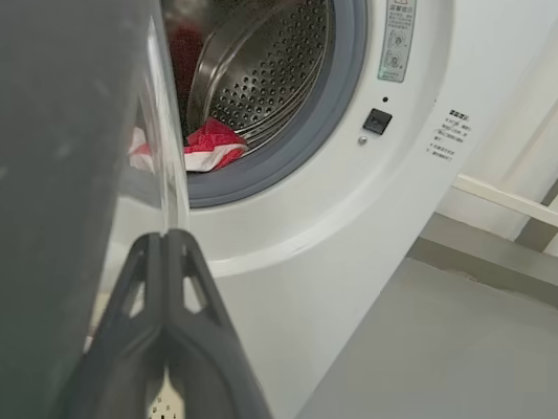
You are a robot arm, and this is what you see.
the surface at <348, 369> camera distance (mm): 912
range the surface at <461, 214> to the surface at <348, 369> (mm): 830
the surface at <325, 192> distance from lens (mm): 523
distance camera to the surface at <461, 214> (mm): 1596
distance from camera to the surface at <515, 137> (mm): 1451
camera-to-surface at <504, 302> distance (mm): 1405
